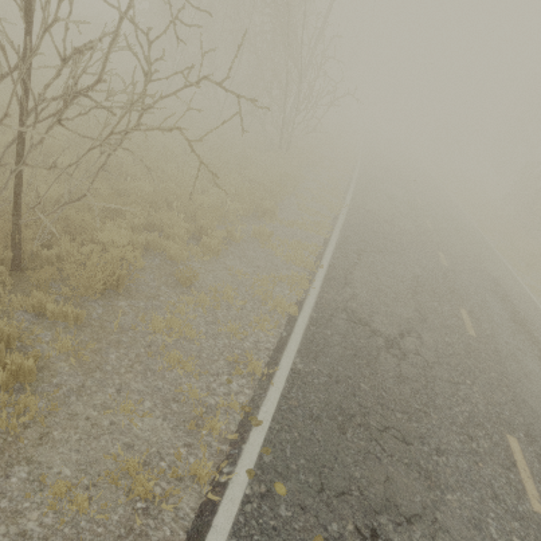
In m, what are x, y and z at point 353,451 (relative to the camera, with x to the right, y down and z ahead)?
(1.00, 2.22, 5.07)

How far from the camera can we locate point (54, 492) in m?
3.34

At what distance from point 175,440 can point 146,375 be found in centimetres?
104

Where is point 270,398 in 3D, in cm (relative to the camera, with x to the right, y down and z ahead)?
(-1, 168, 545)

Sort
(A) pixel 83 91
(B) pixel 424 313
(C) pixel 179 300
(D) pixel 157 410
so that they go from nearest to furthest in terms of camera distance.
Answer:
(D) pixel 157 410 < (A) pixel 83 91 < (C) pixel 179 300 < (B) pixel 424 313

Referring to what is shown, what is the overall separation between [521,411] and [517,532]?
3172 millimetres

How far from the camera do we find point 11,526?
2.99m

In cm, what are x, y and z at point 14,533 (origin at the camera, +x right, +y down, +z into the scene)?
(-203, 207, 296)

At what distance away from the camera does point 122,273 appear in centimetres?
628

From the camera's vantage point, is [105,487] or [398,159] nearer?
[105,487]

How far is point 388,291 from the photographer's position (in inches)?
411

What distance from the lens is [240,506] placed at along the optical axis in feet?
12.5

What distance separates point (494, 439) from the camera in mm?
6461

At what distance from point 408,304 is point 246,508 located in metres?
7.35

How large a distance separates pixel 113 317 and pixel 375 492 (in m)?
4.06

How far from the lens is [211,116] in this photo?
70.4ft

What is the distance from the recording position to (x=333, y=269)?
10.6m

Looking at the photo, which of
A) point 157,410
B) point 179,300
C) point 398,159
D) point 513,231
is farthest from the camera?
point 398,159

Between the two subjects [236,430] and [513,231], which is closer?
[236,430]

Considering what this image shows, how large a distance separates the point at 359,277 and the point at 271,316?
145 inches

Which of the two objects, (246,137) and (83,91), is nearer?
(83,91)

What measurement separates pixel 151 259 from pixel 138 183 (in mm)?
3710
